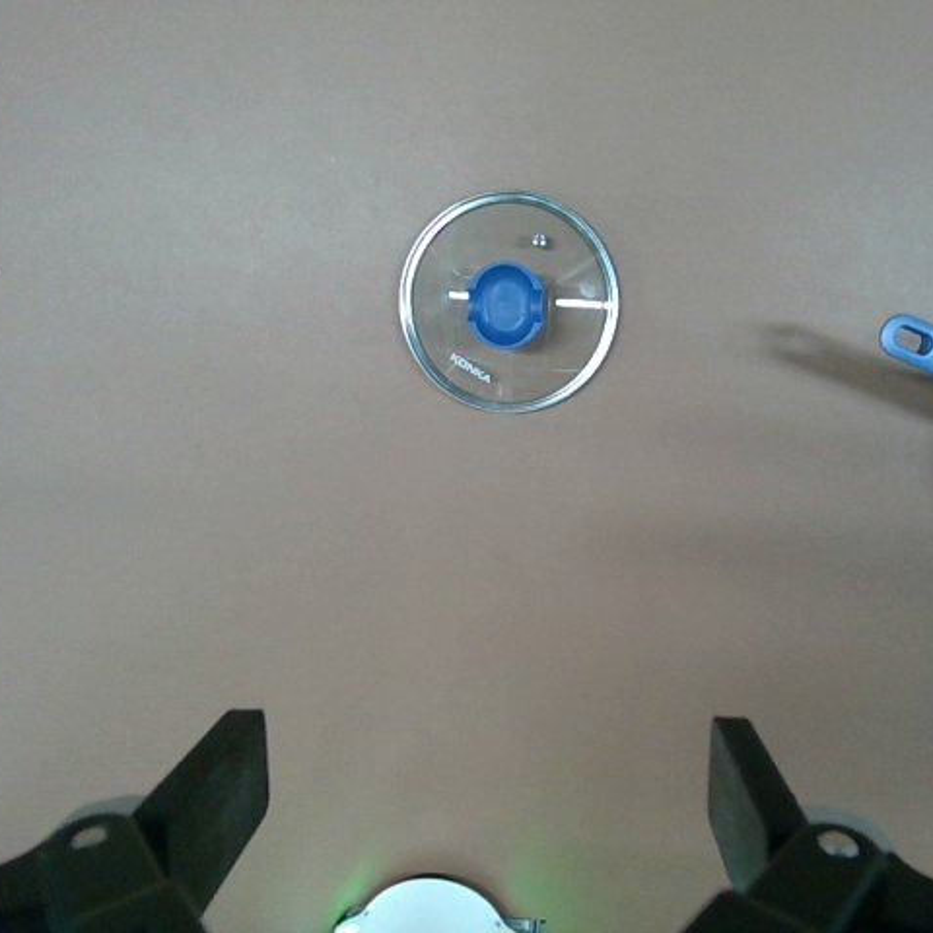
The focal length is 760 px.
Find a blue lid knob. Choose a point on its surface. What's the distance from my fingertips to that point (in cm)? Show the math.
Where the fingertips would meet: pixel (489, 759), depth ≈ 16.4 cm
Blue lid knob: pixel (506, 292), depth ≈ 54.2 cm
Ahead = object depth - fingertip depth = 54.2 - 16.4 = 37.8 cm
Right of the fingertips ≈ -1.2 cm
Down from the fingertips ≈ -19.3 cm
Total distance = √(ahead² + right² + down²) = √(37.8² + (-1.2)² + (-19.3)²) = 42.5 cm
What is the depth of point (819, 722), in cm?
67.2
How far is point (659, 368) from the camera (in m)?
0.611
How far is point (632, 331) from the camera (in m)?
0.605
